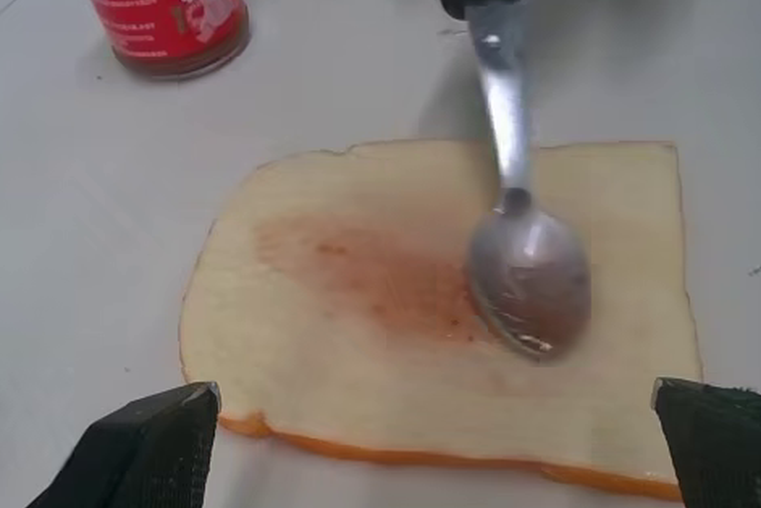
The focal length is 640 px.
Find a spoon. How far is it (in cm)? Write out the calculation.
Location: (525, 259)
Endpoints: (475, 6), (545, 358)
Apparent span = √((545 − 475)² + (358 − 6)²) = 359 px
Real span ≈ 9.4 cm
Distance = focal length × real span ÷ apparent span = 640 × 9.4 ÷ 359 = 16.8 cm
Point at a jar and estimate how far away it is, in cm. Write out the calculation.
Location: (170, 8)
Endpoints: (99, 15), (246, 15)
Apparent span = 246 − 99 = 147 px
Real span ≈ 5.6 cm
Distance = focal length × real span ÷ apparent span = 640 × 5.6 ÷ 147 = 24.4 cm
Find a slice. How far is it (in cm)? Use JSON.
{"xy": [336, 329], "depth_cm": 17.1}
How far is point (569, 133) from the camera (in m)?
0.217
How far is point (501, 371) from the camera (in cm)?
15.9
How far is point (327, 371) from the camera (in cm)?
16.6
